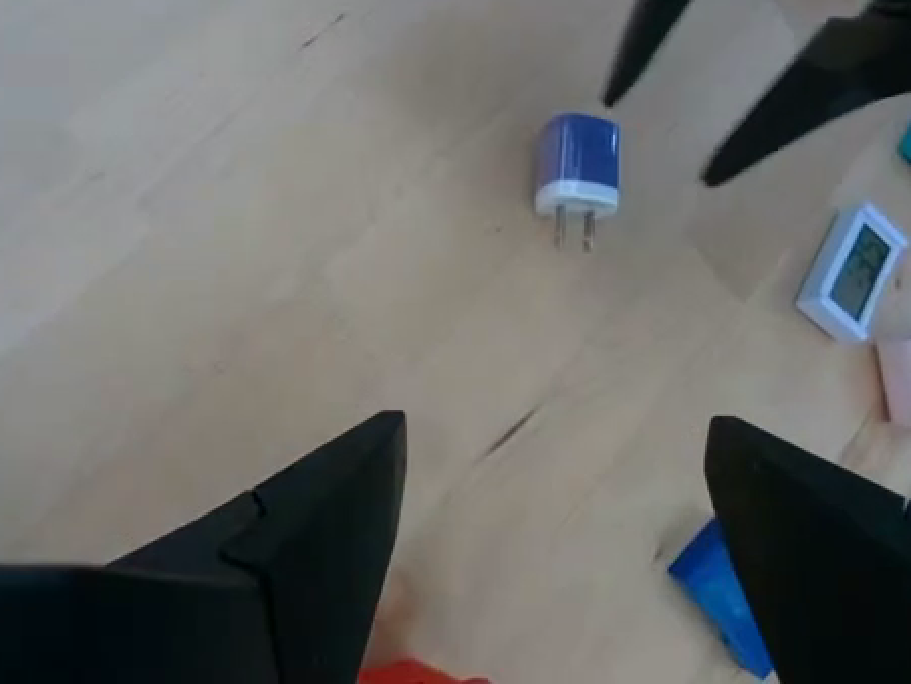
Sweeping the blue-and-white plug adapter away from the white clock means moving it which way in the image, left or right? left
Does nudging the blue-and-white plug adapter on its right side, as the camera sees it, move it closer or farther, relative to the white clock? farther
